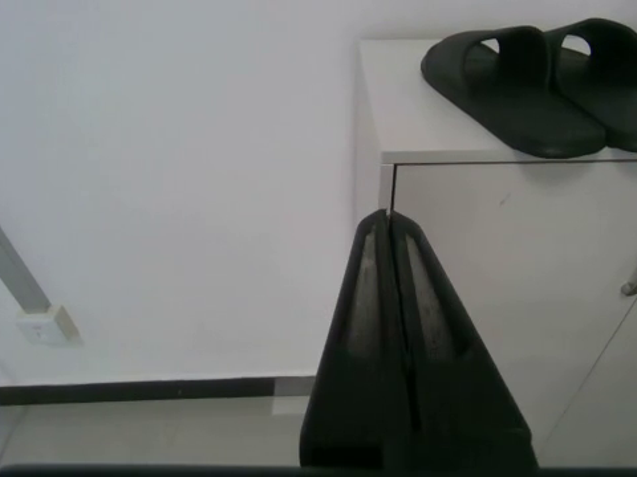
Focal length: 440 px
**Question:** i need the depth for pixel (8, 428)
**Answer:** 101.2 centimetres

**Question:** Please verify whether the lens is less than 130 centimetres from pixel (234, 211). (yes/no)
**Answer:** yes

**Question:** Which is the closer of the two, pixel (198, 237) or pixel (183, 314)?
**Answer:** pixel (198, 237)

